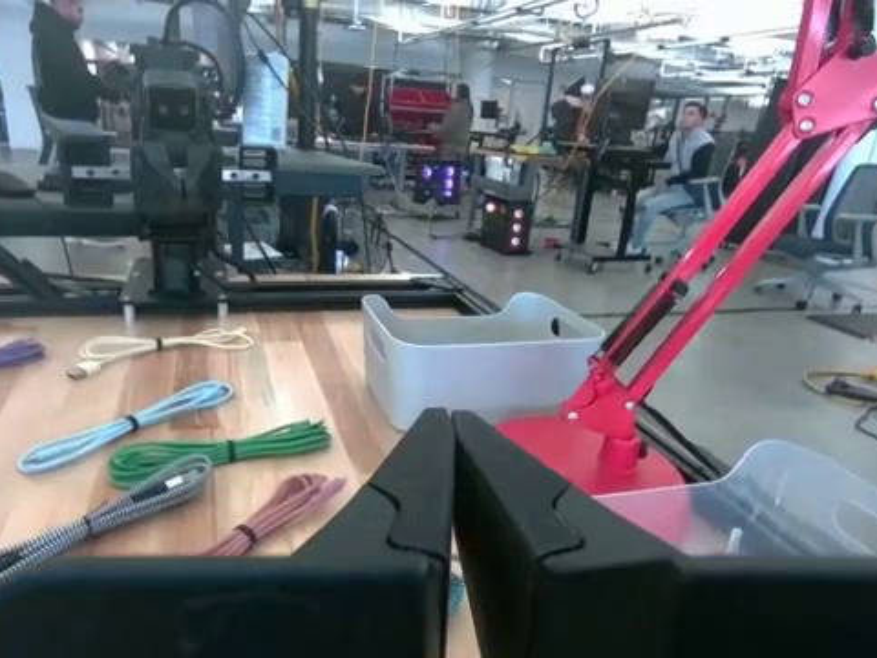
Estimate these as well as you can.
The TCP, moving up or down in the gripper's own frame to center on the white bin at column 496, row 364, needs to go 13.4 centimeters down.
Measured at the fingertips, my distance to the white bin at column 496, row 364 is 37.1 centimeters.
